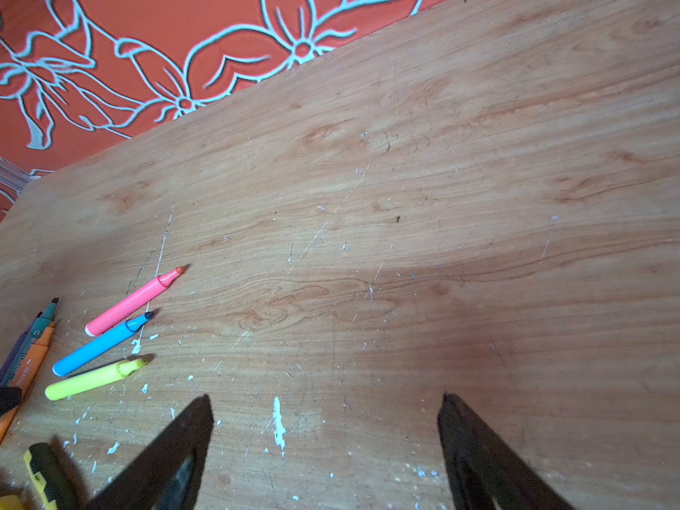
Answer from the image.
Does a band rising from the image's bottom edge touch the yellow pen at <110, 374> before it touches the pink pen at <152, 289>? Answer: yes
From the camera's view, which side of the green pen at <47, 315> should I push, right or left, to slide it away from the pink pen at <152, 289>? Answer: right
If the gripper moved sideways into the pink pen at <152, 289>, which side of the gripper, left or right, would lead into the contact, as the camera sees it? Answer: left
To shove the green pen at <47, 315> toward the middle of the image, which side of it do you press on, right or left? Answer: left
